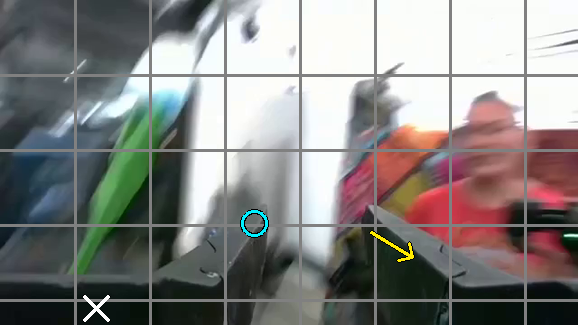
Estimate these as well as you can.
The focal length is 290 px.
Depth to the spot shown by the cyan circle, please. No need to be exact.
Close to 3 inches.
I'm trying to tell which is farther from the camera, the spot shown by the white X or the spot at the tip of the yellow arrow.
The spot at the tip of the yellow arrow sits farther back.
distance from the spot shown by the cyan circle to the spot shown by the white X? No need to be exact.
Looks like 2 inches.
